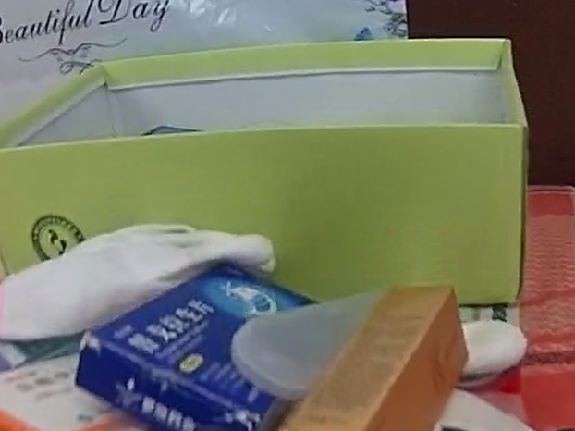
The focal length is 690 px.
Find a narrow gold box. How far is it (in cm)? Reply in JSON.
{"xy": [361, 429], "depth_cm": 17.3}
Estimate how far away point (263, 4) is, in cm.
41.3
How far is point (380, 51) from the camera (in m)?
0.412
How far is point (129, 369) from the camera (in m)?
0.180
